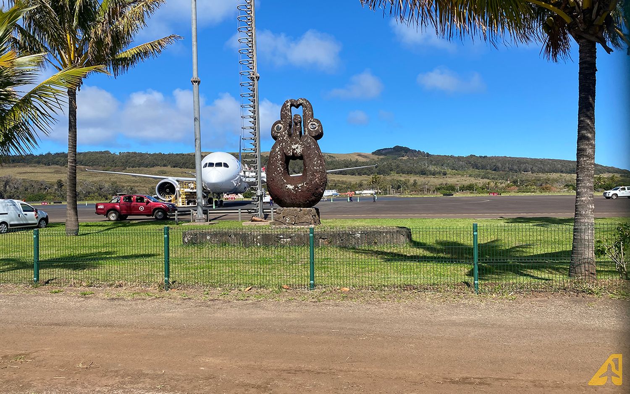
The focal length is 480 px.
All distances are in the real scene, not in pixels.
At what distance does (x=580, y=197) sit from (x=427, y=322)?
478 centimetres

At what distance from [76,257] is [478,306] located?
11265 millimetres

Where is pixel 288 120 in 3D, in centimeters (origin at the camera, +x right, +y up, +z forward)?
(-100, 287, 1812)

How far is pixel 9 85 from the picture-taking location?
929 centimetres

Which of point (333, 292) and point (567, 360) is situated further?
point (333, 292)

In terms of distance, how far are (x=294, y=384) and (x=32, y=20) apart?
17.1 metres

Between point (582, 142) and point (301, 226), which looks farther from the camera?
point (301, 226)

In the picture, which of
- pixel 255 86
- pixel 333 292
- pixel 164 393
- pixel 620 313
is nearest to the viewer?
pixel 164 393

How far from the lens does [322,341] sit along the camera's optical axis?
6191 millimetres

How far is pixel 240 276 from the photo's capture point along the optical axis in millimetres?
10578

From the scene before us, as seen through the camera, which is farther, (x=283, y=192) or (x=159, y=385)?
(x=283, y=192)

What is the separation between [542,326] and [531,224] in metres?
15.4

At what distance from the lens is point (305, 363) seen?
541cm

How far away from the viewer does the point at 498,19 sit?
8.86 meters

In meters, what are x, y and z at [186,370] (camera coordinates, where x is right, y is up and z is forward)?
(-1.39, -1.88, 5.22)

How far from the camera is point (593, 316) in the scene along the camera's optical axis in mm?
7227

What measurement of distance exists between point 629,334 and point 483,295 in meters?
6.58

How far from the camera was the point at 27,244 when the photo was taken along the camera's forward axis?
53.2ft

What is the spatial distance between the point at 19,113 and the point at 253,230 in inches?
295

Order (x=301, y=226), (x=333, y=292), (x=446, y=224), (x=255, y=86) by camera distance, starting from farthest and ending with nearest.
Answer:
(x=255, y=86) → (x=446, y=224) → (x=301, y=226) → (x=333, y=292)

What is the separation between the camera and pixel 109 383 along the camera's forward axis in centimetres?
487

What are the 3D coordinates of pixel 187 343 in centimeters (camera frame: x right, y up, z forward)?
(-164, -188, 618)

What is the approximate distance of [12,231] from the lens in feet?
73.0
